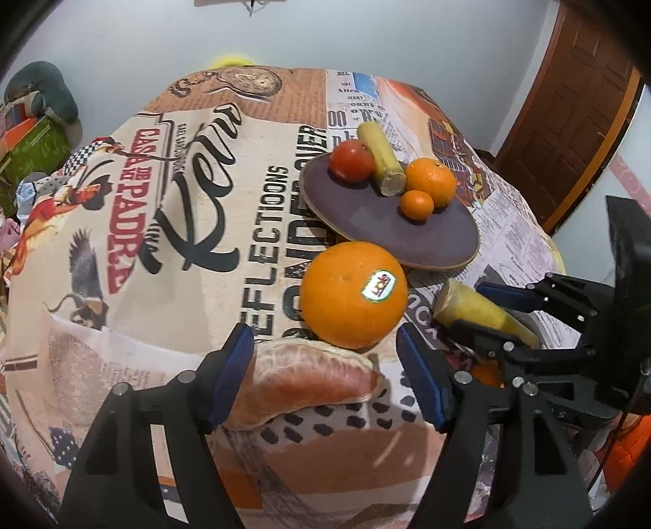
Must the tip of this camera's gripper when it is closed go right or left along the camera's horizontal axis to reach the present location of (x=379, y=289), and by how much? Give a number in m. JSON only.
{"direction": "right", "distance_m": 0.028}

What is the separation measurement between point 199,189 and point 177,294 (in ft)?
0.361

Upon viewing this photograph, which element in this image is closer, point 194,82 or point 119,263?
point 119,263

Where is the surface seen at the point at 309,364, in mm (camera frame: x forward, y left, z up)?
(133, 10, -58)

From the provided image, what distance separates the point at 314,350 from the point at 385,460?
0.277 ft

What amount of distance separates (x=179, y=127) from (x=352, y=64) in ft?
3.811

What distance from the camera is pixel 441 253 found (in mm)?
213

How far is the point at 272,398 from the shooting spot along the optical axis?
12.2 cm

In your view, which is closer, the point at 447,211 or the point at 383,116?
the point at 447,211

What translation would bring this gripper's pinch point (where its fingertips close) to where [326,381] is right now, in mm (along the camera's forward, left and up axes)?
(2, -1, -33)

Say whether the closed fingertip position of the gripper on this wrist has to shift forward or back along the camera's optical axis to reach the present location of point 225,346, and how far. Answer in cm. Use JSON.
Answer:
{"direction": "back", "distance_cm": 3.8}

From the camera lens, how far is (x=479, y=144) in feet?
5.564

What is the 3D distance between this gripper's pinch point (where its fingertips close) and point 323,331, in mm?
8

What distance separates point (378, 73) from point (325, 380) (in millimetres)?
1475

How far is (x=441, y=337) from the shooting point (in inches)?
6.78

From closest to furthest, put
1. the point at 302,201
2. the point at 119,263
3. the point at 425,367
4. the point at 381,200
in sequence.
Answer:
the point at 425,367 → the point at 119,263 → the point at 302,201 → the point at 381,200

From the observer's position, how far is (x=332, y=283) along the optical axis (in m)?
0.135

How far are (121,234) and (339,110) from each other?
383 millimetres

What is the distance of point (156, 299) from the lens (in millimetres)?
145

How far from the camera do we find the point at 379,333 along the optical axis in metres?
0.134

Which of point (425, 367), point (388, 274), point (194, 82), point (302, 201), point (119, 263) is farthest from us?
point (194, 82)

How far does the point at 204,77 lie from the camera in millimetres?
326

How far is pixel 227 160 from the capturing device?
25.3cm

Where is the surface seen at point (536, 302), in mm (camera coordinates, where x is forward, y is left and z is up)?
(138, -160, -31)

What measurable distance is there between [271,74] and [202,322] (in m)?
0.493

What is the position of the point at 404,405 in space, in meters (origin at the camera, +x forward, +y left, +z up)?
(0.139, -0.051, -0.093)

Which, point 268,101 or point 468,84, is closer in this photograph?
point 268,101
